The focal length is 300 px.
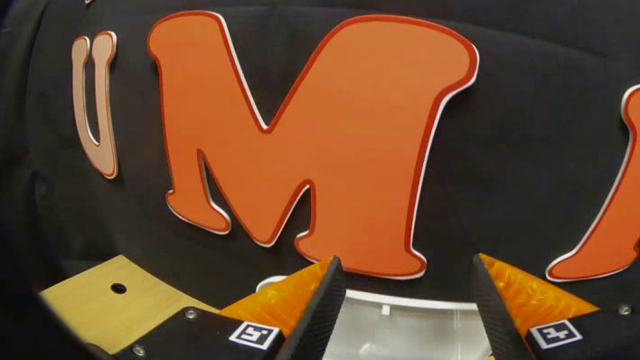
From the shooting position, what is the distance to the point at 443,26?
17.3 centimetres

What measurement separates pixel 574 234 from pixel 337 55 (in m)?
0.31

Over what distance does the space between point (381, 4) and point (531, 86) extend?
143mm

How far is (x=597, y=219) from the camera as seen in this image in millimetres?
198

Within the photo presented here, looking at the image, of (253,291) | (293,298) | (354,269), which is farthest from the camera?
(253,291)

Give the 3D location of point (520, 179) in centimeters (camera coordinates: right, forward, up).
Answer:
(17.1, 20.9, -0.5)

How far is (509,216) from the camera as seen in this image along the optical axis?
230 mm

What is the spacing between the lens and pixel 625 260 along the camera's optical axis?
20.7 centimetres

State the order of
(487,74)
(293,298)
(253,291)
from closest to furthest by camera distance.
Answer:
(293,298) → (487,74) → (253,291)

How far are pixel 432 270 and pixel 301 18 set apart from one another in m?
0.31

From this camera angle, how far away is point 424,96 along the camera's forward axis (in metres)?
0.20

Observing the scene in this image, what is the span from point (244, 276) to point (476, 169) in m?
0.37

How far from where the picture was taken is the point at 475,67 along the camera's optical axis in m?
0.18

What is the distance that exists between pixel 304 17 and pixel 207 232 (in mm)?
325

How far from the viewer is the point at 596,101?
15.1 centimetres

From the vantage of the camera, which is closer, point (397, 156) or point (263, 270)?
point (397, 156)

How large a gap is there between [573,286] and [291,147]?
1.321 ft

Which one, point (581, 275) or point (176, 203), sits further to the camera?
point (176, 203)

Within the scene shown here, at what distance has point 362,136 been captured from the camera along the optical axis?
23.1cm

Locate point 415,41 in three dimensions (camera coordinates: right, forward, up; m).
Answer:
(0.066, 0.183, 0.117)

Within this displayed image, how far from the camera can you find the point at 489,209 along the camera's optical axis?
0.764 ft

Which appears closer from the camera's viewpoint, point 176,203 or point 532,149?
point 532,149

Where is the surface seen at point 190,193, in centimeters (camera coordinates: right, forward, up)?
(-16.9, 34.6, -2.5)
